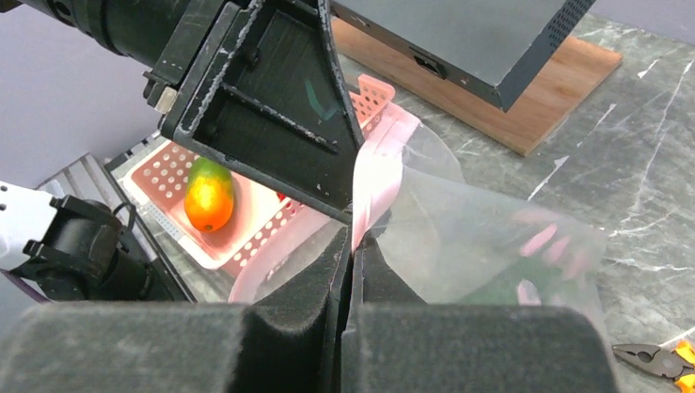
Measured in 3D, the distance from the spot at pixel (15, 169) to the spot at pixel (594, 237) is 79.4 centimeters.
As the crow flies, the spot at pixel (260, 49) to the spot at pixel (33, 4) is 10.0 centimeters.
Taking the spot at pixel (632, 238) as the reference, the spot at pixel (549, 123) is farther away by 9.5 centimeters.
